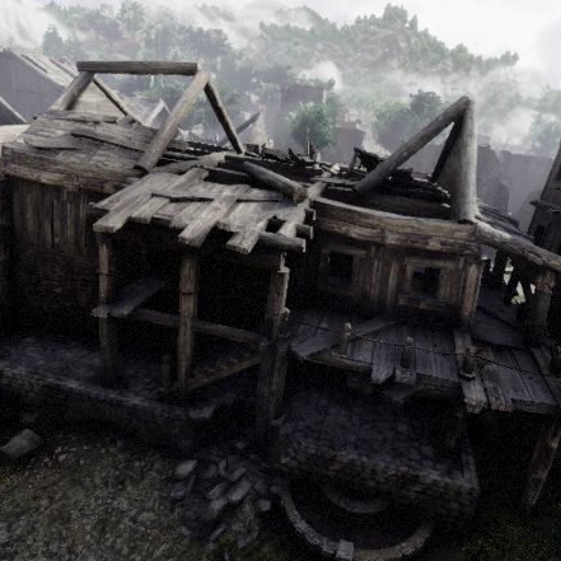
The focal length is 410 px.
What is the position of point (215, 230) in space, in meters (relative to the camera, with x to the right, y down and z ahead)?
(-1.44, -1.12, 9.49)

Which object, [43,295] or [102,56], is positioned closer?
[43,295]

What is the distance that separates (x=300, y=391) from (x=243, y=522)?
398cm

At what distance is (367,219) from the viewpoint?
11.0 meters

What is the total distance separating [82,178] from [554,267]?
13482mm

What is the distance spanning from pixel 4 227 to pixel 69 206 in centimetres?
243

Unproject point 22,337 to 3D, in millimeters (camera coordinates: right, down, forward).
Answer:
(-8711, 1976, 14443)

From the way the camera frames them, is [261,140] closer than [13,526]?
No

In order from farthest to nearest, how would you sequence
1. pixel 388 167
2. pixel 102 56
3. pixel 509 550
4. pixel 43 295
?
1. pixel 102 56
2. pixel 43 295
3. pixel 388 167
4. pixel 509 550

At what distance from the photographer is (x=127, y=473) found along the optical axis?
432 inches

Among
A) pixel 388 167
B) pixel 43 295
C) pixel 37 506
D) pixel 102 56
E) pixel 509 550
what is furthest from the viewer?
pixel 102 56

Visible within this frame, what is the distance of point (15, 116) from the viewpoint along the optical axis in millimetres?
22544

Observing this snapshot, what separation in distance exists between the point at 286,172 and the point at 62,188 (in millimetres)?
8445

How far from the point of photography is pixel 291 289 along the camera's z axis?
1203cm

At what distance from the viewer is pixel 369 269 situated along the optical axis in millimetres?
11413

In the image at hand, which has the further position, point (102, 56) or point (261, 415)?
point (102, 56)

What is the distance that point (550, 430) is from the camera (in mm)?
9097

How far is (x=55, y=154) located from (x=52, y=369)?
653cm

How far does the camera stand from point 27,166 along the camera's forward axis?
13.0 m

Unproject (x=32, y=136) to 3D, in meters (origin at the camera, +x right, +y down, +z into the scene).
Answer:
(-7.78, -4.52, 13.66)

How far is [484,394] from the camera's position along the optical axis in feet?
29.1

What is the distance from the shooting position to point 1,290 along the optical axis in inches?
568

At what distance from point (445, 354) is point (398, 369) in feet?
3.83
